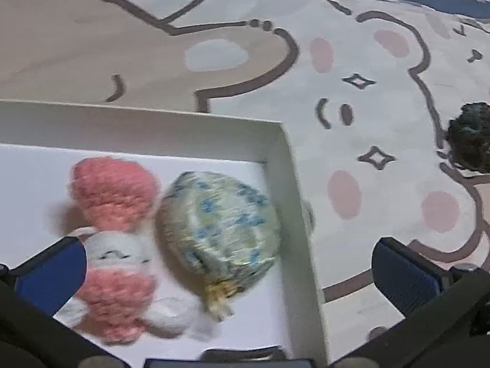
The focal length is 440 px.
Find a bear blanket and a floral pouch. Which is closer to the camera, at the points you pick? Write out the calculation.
Bear blanket: pixel (375, 88), depth ≈ 43.8 cm
Floral pouch: pixel (219, 229), depth ≈ 28.3 cm
Depths: 28.3 < 43.8
Closer to the camera: floral pouch
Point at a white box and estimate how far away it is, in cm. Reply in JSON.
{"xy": [291, 174], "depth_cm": 31.7}
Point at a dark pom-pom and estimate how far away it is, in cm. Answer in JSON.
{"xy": [489, 143], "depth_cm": 37.7}
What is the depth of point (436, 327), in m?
0.07
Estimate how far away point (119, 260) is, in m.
0.24
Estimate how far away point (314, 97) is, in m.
0.42
